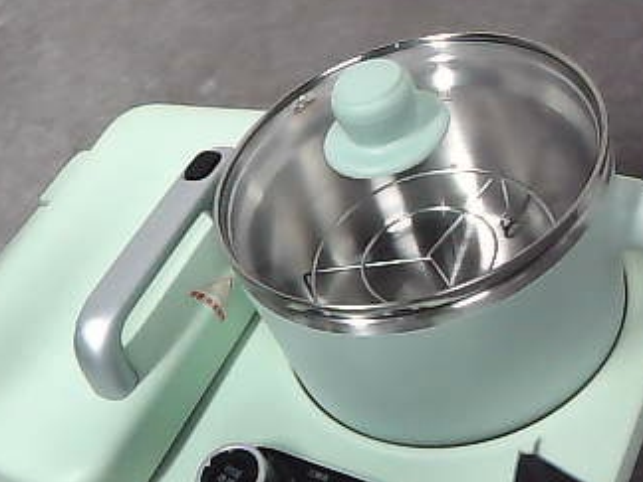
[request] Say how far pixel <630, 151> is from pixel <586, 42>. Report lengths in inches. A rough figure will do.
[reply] 4 in
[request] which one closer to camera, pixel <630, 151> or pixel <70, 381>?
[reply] Pixel <70, 381>
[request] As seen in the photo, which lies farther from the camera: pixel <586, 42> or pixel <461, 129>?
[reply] Pixel <586, 42>
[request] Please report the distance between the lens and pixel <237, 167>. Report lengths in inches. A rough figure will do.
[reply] 15 in
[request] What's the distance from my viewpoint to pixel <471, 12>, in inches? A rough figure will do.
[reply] 27 in
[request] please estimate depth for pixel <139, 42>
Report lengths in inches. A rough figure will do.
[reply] 32 in
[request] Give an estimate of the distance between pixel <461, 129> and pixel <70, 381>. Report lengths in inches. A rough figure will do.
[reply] 8 in
